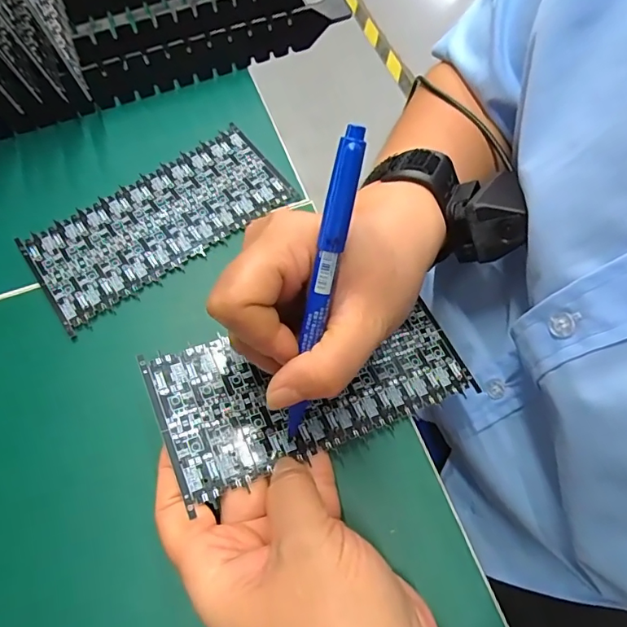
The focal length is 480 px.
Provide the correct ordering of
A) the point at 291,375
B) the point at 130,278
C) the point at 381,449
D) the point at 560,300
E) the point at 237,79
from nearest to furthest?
the point at 291,375, the point at 560,300, the point at 381,449, the point at 130,278, the point at 237,79

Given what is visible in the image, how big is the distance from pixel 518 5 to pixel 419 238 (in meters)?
0.15

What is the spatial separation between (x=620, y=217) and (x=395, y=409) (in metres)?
0.13

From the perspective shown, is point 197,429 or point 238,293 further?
point 197,429

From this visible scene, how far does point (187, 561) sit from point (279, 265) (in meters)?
0.12

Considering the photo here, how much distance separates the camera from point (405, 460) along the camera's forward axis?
24.8 cm

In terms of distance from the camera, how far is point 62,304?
27.8 cm

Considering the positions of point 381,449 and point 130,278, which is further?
point 130,278

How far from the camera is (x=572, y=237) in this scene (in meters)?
0.21

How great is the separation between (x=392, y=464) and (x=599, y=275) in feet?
0.43

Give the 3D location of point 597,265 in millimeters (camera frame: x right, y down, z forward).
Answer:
(119, -20, 204)

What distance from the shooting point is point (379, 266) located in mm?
209

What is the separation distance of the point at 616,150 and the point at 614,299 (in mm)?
60

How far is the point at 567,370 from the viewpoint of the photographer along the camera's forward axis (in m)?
0.21

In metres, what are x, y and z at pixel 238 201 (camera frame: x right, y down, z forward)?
(-0.049, -0.073, 0.311)

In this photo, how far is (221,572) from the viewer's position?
0.18 m

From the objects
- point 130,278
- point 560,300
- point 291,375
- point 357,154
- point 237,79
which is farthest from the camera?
point 237,79

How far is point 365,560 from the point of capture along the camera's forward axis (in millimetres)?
163

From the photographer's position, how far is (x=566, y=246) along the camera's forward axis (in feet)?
0.71

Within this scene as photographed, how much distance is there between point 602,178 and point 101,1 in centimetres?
38.8

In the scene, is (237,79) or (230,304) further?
(237,79)

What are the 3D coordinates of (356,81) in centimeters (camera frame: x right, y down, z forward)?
(12.3, -67.2, 140.0)

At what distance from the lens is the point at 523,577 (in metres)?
0.39
